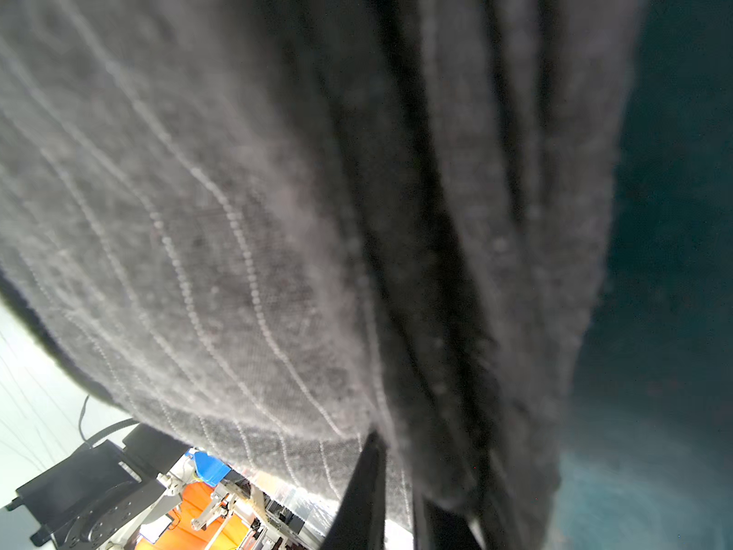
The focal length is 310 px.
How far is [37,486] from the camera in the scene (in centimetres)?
31.0

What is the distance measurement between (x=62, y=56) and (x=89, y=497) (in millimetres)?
400

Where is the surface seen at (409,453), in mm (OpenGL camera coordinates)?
(11, -40, -74)

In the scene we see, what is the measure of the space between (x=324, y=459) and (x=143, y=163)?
0.100 m

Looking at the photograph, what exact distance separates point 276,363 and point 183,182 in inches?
1.86

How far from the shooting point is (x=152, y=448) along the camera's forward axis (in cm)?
36.2

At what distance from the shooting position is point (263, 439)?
0.122m

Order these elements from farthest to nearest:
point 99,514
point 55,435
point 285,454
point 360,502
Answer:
point 55,435, point 99,514, point 285,454, point 360,502

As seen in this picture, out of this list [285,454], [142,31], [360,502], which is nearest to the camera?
[142,31]

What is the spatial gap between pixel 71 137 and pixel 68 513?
0.385 m

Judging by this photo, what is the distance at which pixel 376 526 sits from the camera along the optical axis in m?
0.070

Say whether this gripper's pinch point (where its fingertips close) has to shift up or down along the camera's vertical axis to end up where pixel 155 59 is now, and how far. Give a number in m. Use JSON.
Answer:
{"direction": "up", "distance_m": 0.076}

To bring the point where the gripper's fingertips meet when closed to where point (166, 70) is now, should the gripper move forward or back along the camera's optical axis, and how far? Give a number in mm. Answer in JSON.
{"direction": "back", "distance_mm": 49}

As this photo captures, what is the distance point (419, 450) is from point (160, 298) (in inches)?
2.67

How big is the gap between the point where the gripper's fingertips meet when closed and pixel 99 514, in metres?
0.372

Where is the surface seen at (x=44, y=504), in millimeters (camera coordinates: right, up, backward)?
(-277, -185, -298)

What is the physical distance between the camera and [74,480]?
319 mm

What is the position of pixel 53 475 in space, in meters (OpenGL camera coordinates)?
(-0.291, -0.175, -0.320)

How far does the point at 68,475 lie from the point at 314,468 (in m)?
0.350

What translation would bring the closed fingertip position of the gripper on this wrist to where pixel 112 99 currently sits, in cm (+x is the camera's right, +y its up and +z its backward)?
(-4.6, 7.3, 4.5)

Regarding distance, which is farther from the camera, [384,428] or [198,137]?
[384,428]

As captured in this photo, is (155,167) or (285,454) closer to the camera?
(155,167)

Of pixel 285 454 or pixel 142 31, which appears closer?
pixel 142 31

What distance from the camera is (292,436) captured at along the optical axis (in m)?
0.110

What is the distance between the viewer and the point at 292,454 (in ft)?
0.386

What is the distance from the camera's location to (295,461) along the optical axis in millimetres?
119

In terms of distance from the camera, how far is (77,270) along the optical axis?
76 millimetres
